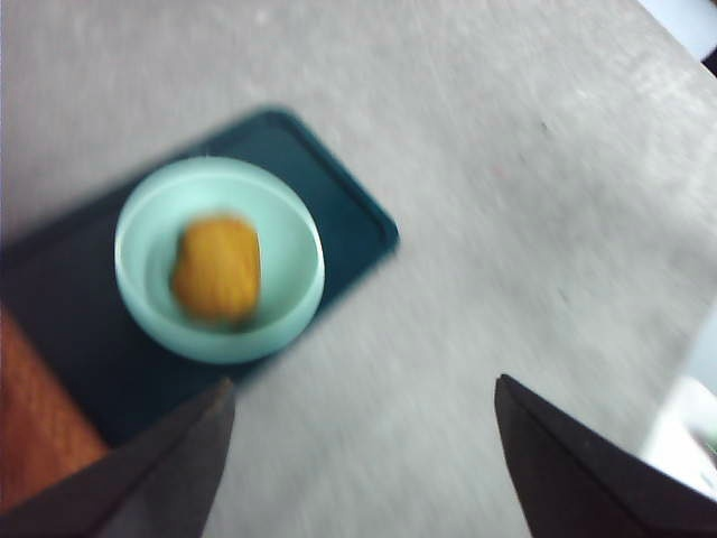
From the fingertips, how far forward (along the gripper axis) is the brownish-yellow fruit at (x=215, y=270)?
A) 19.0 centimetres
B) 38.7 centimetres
A) 19.0 centimetres

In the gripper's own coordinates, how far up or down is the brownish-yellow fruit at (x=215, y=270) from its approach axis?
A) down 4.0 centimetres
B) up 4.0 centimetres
A) down 4.0 centimetres

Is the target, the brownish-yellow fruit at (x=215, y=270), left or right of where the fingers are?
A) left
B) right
A) left

